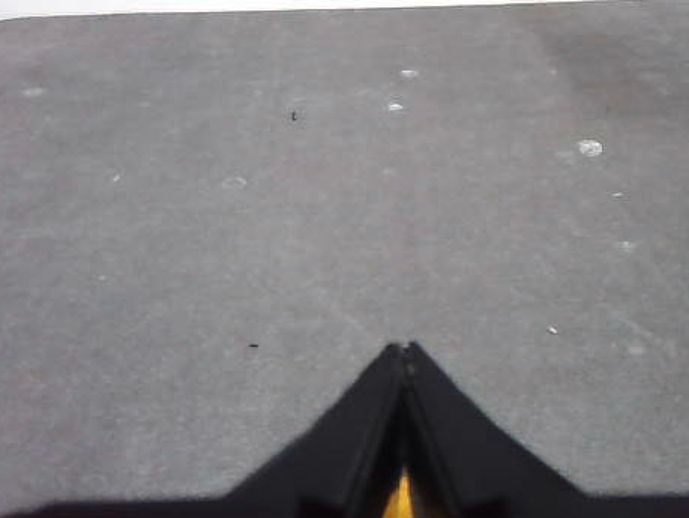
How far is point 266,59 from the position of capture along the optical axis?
60.0 centimetres

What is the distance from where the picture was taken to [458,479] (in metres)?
0.082

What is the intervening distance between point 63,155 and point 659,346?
38.1 centimetres

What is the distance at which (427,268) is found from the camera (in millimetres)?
344

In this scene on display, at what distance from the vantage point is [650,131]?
45.2cm

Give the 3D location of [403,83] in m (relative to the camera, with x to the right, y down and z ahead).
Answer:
(0.047, -0.142, 0.542)

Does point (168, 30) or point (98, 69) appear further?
point (168, 30)

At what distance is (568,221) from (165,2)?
53.0cm

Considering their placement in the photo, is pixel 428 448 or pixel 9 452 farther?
pixel 9 452

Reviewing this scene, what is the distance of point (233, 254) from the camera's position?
14.28 inches

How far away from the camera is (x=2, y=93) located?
558 mm

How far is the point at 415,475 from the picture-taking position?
0.356 feet

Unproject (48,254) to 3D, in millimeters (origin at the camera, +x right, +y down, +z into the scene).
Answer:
(-153, -3, 371)

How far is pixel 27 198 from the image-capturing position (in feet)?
1.377

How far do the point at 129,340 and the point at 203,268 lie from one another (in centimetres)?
5.6

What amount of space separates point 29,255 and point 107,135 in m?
0.142

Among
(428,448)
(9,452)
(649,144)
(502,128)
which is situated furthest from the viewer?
(502,128)

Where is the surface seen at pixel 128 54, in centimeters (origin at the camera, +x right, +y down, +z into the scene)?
(-19.2, -18.3, 62.0)

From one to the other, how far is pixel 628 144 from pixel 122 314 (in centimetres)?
32.8

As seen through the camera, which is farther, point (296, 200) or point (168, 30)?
point (168, 30)

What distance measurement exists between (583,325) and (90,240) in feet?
0.848

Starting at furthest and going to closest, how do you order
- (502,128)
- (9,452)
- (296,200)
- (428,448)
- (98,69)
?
(98,69)
(502,128)
(296,200)
(9,452)
(428,448)

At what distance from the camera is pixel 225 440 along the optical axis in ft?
0.874
